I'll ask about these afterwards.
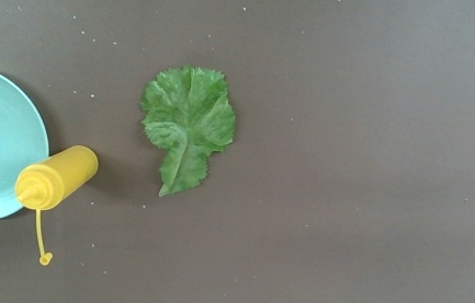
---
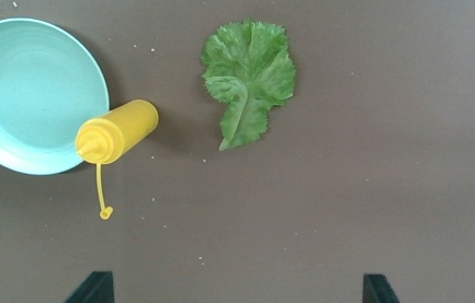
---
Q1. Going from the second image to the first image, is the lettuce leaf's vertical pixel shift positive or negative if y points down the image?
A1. positive

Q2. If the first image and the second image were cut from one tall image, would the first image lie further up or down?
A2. up

